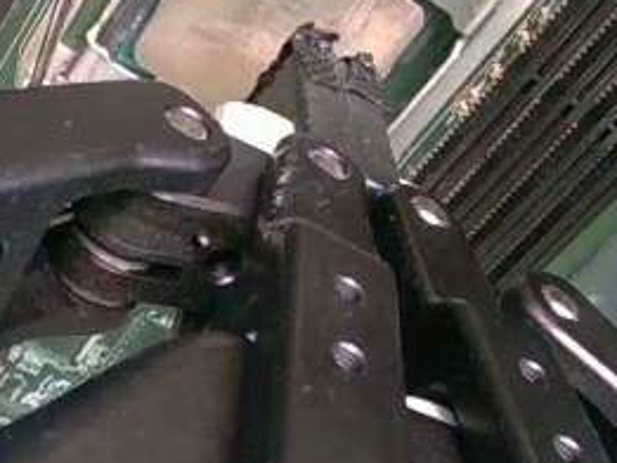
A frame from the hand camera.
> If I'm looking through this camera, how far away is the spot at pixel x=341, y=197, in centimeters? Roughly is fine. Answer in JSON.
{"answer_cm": 12}
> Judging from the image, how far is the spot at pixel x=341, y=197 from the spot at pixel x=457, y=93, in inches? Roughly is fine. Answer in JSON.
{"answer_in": 3}
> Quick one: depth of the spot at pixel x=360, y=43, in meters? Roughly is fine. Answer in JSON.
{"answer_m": 0.17}
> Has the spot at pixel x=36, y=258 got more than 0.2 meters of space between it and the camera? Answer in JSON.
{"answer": false}
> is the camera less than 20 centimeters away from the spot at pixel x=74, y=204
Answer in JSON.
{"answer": true}
